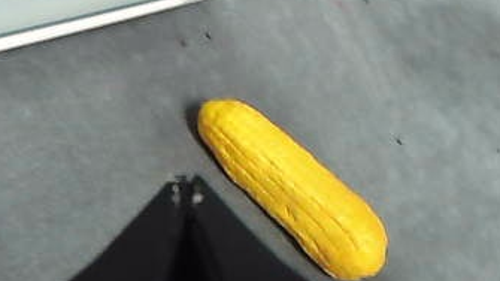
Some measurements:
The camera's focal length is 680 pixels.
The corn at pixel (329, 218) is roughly 4 centimeters across.
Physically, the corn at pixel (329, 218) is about 13 centimeters in length.
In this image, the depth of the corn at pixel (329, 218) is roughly 37 centimeters.
